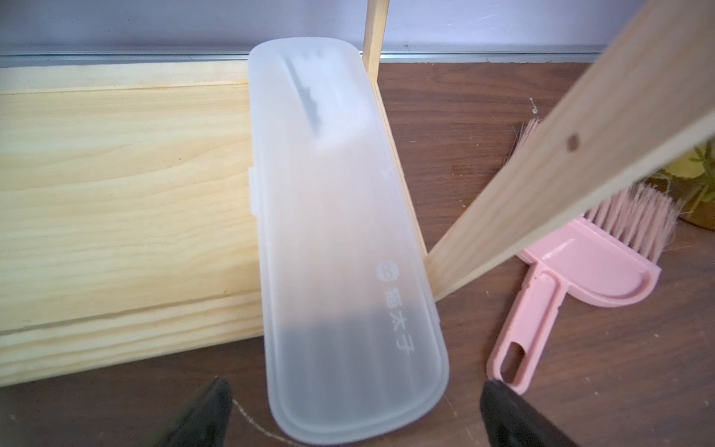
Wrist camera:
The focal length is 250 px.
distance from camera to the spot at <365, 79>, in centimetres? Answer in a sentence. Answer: From the viewpoint of this photo, the spot at <365, 79> is 17 cm away.
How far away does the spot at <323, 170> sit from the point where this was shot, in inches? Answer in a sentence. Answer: The distance between the lens and the spot at <323, 170> is 5 in.
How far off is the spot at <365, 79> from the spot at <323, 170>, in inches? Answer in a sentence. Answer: The direct distance between the spot at <323, 170> and the spot at <365, 79> works out to 3 in.
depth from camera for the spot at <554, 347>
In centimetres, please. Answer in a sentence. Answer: The distance between the lens and the spot at <554, 347> is 15 cm.
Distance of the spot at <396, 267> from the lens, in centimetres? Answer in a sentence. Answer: From the lens, the spot at <396, 267> is about 12 cm away.
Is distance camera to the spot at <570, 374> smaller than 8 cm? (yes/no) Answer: no
